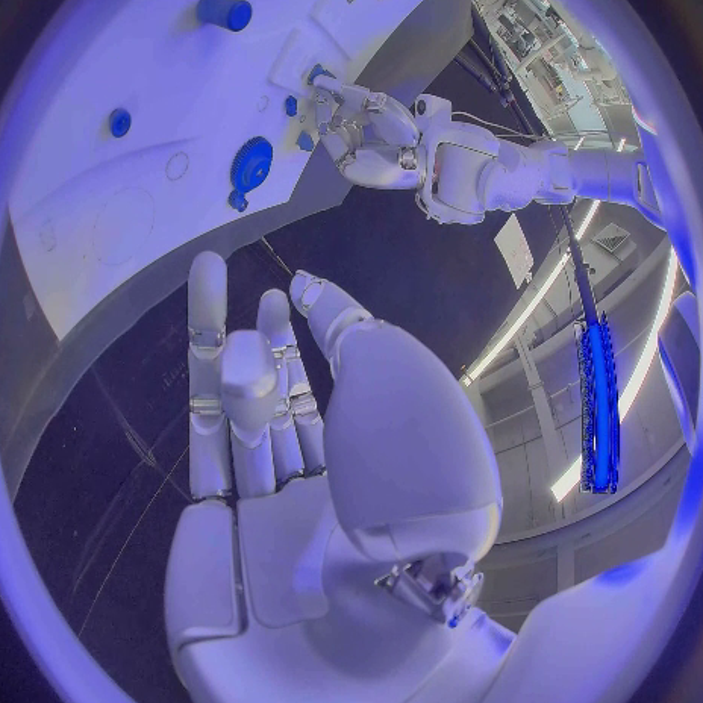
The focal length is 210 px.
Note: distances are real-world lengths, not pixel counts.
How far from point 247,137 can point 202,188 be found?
0.067m

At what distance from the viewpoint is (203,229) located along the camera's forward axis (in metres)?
0.200

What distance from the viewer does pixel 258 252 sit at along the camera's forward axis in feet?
2.970

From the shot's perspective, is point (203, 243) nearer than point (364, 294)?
Yes

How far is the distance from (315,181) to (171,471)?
789 millimetres

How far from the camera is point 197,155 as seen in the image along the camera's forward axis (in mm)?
120

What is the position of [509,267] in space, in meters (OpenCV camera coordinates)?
(0.912, -0.385, 0.935)

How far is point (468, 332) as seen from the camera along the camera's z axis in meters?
1.050

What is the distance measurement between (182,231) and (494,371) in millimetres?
3520

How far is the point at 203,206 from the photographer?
174 millimetres

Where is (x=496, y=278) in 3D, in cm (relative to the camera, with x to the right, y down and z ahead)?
(82.3, -33.3, 96.7)

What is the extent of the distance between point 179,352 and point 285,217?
545 millimetres

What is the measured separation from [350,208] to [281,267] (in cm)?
42.9

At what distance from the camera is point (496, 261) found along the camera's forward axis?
94.4 centimetres

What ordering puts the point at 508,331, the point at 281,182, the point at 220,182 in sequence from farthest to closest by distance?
the point at 508,331
the point at 281,182
the point at 220,182

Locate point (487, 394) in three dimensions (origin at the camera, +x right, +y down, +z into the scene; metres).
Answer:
(2.075, 0.522, 2.707)

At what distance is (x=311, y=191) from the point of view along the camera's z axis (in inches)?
16.63

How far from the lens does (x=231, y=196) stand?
20.1 cm

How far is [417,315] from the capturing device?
1.044m

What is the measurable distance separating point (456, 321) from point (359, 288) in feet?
1.814

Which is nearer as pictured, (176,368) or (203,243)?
(203,243)

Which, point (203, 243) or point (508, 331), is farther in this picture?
point (508, 331)

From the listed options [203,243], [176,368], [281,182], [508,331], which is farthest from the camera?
[508,331]
